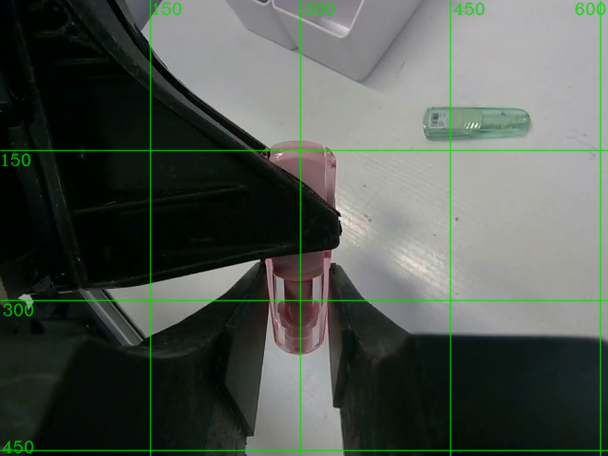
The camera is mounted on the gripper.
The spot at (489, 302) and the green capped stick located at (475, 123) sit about 15 centimetres from each other.
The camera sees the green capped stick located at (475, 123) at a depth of 32 centimetres.
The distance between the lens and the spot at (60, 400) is 3 centimetres.
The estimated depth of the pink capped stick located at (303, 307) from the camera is 15 centimetres.
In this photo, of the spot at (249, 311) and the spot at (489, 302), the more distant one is the spot at (489, 302).
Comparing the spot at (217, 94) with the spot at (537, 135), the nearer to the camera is the spot at (537, 135).
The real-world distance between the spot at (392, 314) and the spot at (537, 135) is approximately 19 centimetres.
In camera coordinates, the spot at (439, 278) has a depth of 31 centimetres.
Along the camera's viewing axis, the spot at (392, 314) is 32 centimetres out.
